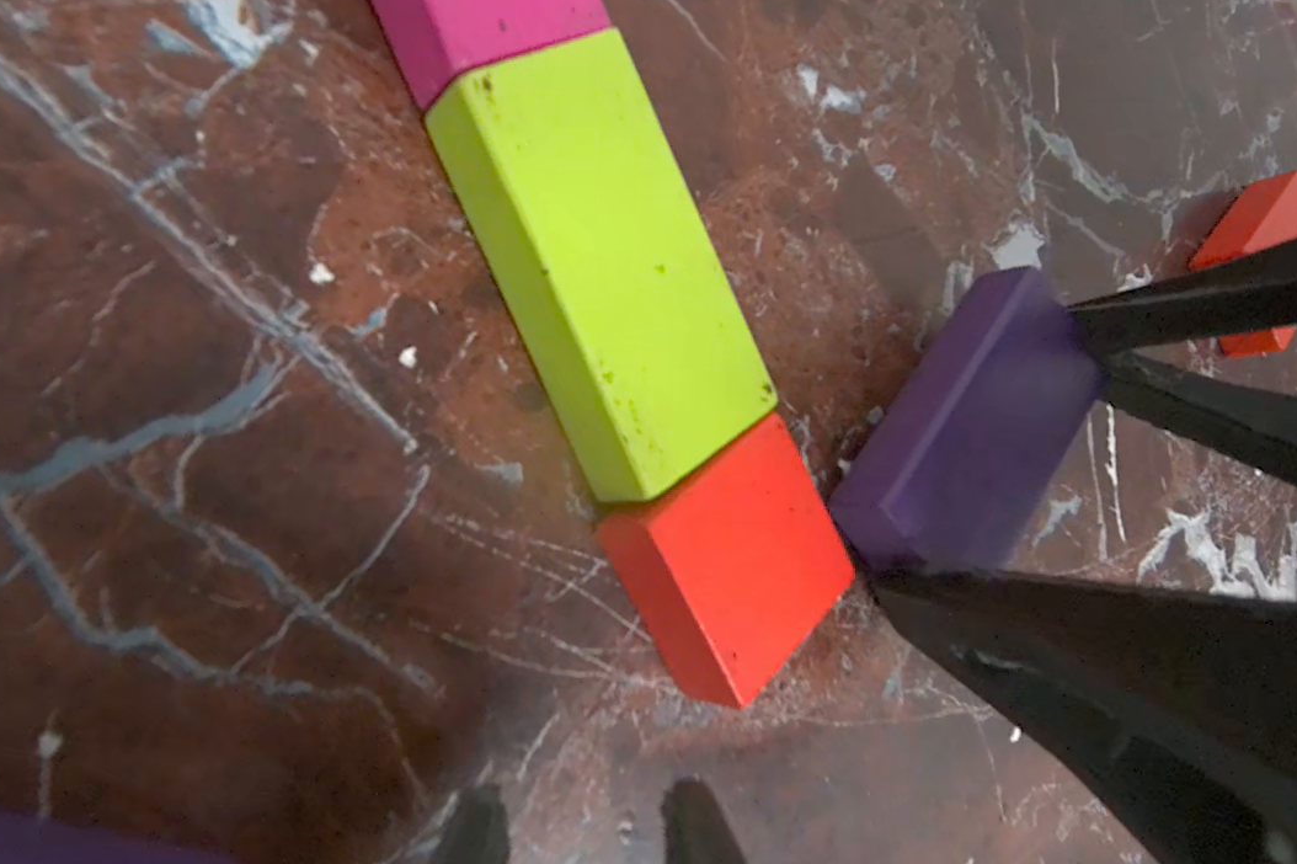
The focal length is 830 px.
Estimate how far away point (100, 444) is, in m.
0.095
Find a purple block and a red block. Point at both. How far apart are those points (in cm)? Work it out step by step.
Purple block: at (964, 424), depth ~ 14.6 cm
Red block: at (732, 565), depth ~ 12.0 cm
Gap across the image ~ 4.9 cm
Depth gap = 14.6 - 12.0 = 2.6 cm
Total distance = sqrt(gap across the image**2 + depth gap**2) = sqrt(4.9**2 + 2.6**2) = 5.5 cm
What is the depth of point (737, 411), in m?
0.124
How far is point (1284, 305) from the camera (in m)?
0.137
